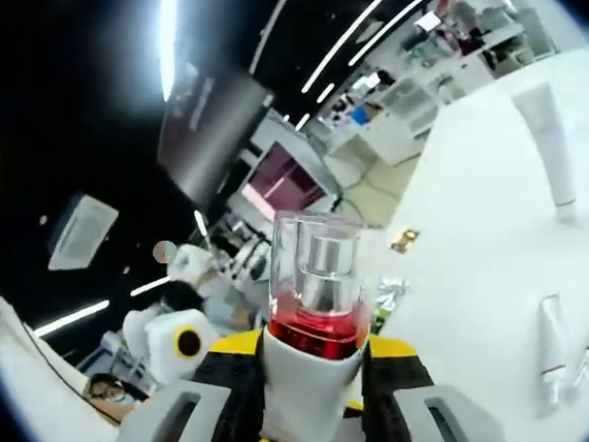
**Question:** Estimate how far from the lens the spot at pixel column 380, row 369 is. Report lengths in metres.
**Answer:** Depth: 0.063 metres.

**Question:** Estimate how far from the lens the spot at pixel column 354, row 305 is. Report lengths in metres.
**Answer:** Depth: 0.071 metres.

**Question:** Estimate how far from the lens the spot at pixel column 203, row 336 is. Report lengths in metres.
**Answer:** Depth: 0.155 metres.

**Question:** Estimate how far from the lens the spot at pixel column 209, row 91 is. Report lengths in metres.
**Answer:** Depth: 0.488 metres.

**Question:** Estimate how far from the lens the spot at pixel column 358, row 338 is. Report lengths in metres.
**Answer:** Depth: 0.074 metres.

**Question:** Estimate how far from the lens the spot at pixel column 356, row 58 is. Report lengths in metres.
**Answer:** Depth: 3.357 metres.

